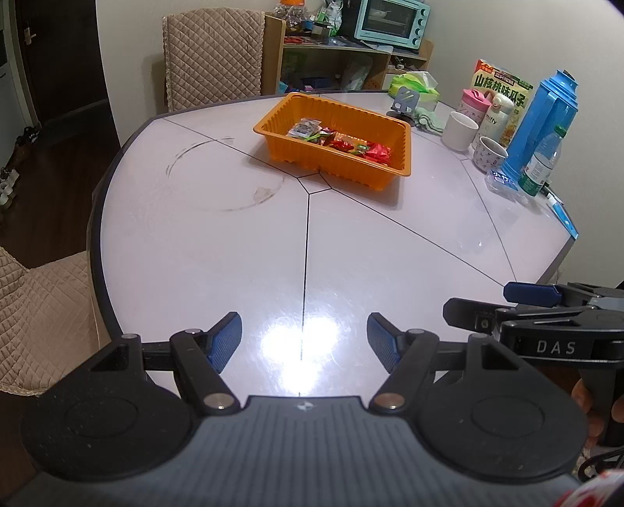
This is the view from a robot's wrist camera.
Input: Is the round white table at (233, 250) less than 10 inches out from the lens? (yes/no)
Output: no
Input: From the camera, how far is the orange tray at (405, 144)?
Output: Somewhere near 50.0 centimeters.
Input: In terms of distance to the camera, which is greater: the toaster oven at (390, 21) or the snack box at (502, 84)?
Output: I'd go with the toaster oven.
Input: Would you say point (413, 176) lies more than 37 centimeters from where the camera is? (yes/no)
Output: yes
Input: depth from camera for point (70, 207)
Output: Its depth is about 131.3 centimeters.
